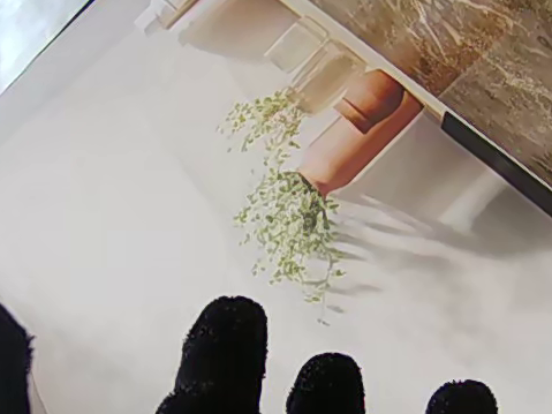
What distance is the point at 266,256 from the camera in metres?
0.771

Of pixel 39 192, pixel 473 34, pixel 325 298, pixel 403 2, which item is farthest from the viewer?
pixel 39 192

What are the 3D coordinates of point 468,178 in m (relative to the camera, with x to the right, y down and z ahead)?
(0.206, -0.028, 0.689)

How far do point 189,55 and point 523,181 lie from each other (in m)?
0.586

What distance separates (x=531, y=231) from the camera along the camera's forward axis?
0.631 meters

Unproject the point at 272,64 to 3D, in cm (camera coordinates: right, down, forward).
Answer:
(-0.5, -19.1, 89.2)

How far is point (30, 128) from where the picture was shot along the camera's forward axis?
1.136 meters

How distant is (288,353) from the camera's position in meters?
0.696

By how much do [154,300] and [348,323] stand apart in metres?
0.280

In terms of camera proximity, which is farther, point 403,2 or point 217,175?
point 217,175

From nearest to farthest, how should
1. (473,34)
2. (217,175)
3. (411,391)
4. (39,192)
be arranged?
(473,34) < (411,391) < (217,175) < (39,192)

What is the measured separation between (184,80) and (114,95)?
14.3cm

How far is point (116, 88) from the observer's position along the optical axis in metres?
1.063

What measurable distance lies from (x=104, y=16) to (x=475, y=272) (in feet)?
2.763

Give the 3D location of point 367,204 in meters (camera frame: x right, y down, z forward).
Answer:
(0.105, -0.001, 0.736)

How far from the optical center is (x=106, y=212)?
945 mm

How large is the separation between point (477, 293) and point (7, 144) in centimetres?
88.6

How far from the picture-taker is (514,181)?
24.72 inches

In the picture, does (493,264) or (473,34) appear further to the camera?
(493,264)

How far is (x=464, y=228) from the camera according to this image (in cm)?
66.5

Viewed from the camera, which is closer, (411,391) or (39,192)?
(411,391)

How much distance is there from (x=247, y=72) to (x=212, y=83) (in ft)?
0.206

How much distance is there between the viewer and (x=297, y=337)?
69.9 cm
